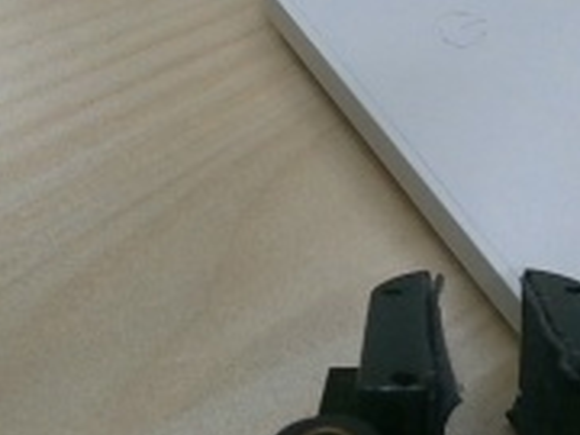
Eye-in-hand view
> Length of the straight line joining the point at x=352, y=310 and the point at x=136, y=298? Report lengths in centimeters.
About 3.5 centimetres
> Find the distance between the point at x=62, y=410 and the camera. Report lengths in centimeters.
About 11.0 centimetres
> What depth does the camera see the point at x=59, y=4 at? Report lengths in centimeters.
About 16.1 centimetres
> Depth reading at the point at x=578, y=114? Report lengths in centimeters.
About 12.3 centimetres
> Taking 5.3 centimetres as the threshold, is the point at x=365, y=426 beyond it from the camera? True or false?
True
